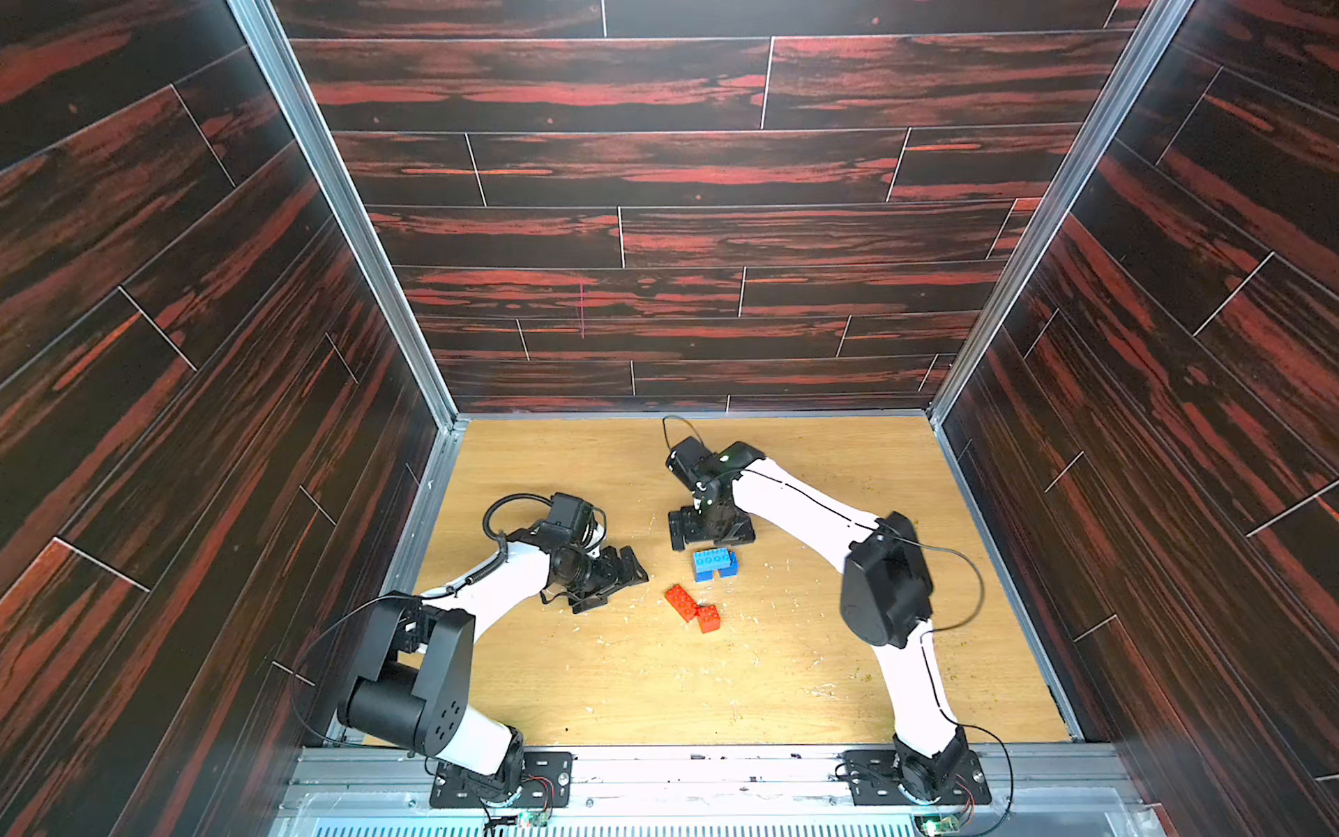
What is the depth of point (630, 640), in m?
0.891
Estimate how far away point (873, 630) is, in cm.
55.5
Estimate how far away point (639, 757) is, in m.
0.784
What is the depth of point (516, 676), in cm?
85.3
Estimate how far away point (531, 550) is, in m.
0.640
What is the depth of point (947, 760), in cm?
64.1
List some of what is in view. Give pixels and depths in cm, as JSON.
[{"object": "red 2x2 brick", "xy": [710, 619], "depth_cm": 87.4}, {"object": "red 2x4 brick", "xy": [684, 605], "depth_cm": 91.0}, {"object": "aluminium front rail", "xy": [787, 793], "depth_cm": 74.5}]
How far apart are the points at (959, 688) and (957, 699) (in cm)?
2.0
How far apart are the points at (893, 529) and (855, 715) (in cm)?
42.7
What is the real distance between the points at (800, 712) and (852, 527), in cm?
41.8
